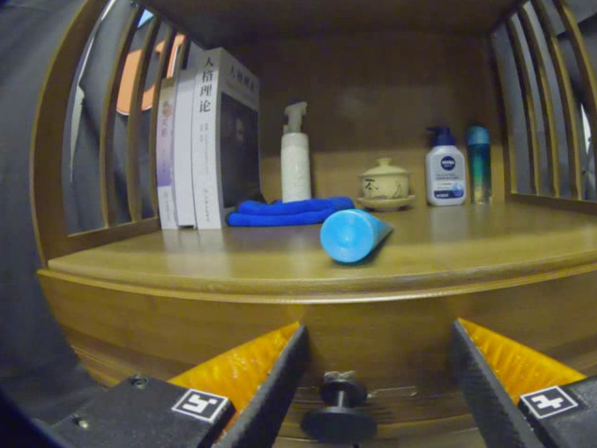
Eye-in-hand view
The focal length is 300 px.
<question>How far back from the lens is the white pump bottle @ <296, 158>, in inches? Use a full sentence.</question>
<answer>In camera coordinates, the white pump bottle @ <296, 158> has a depth of 17.7 inches.</answer>
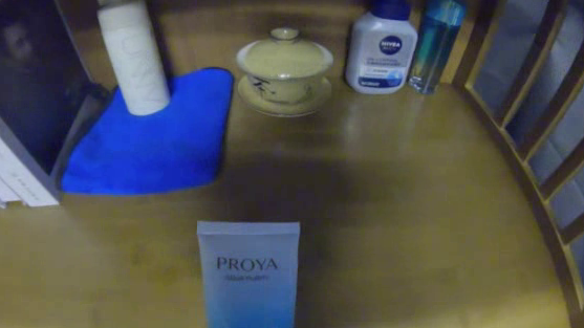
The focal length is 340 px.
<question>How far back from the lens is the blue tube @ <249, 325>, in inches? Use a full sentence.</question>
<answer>In camera coordinates, the blue tube @ <249, 325> has a depth of 4.5 inches.</answer>
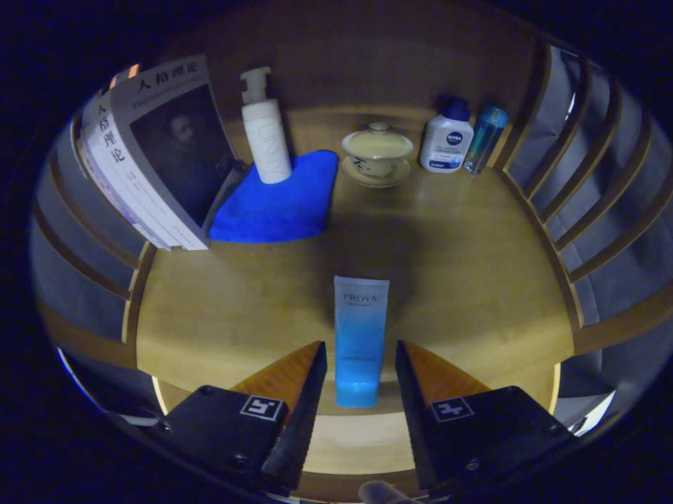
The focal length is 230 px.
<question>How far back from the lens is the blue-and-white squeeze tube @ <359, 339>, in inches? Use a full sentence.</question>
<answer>In camera coordinates, the blue-and-white squeeze tube @ <359, 339> has a depth of 5.1 inches.</answer>
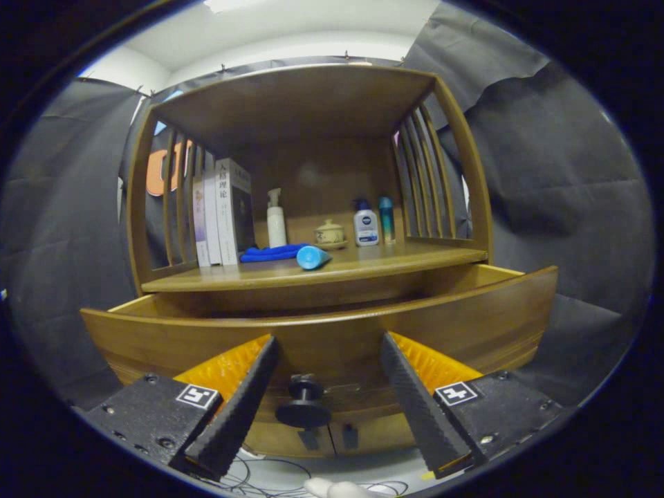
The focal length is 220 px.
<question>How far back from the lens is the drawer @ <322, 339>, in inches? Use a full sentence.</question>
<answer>In camera coordinates, the drawer @ <322, 339> has a depth of 5.4 inches.</answer>
